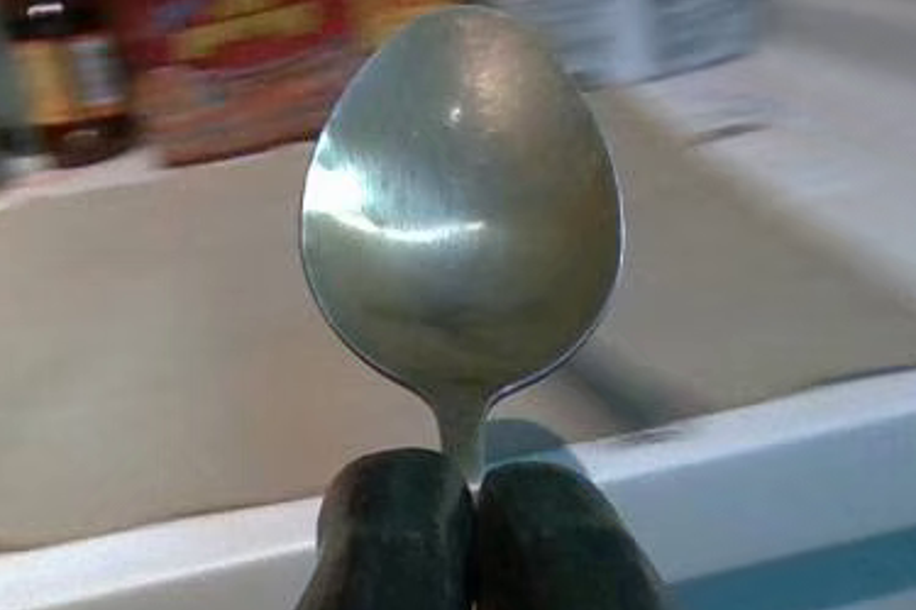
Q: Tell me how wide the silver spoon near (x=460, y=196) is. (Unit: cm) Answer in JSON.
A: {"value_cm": 4.6}
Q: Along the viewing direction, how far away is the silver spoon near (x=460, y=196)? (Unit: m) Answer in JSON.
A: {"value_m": 0.132}
